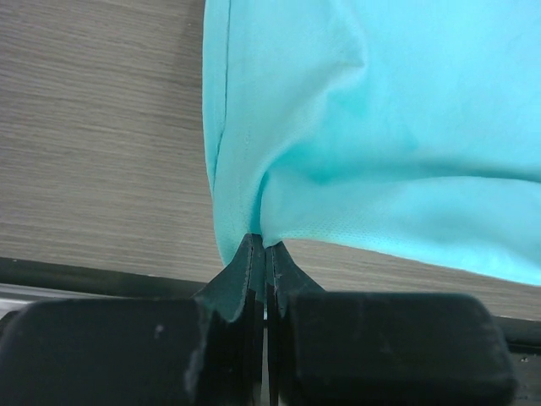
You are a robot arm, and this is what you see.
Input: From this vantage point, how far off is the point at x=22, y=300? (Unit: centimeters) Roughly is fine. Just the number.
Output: 28
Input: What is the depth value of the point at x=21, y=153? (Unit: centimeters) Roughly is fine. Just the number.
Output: 24
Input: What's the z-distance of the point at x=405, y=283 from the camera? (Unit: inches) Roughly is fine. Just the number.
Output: 12
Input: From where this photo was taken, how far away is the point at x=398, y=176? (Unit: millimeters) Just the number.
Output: 262
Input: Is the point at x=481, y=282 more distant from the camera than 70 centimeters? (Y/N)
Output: N
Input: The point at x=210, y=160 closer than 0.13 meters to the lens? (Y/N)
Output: N
